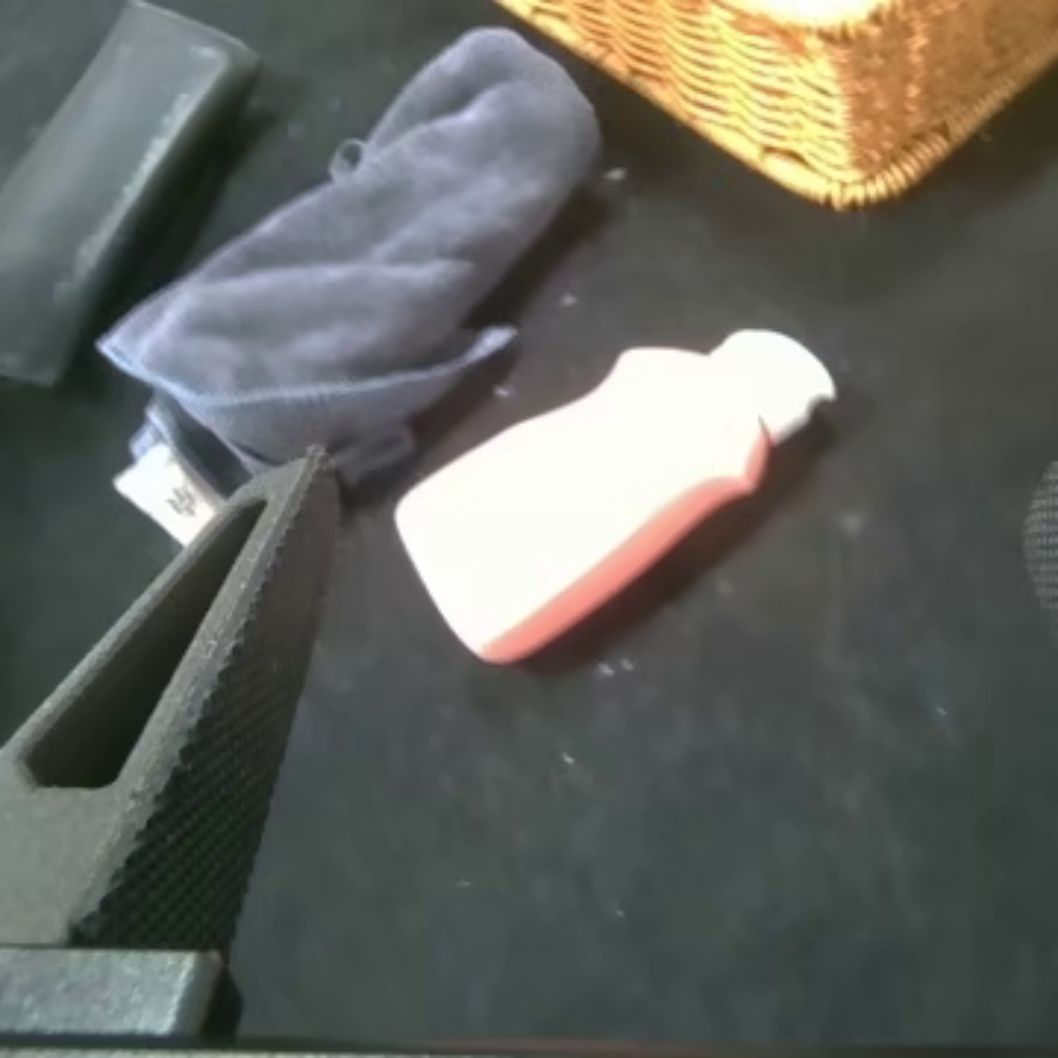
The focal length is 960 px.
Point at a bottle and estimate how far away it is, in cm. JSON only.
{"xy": [548, 515], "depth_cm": 23.9}
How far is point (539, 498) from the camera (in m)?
0.241
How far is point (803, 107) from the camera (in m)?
0.270
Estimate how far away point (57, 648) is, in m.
0.302
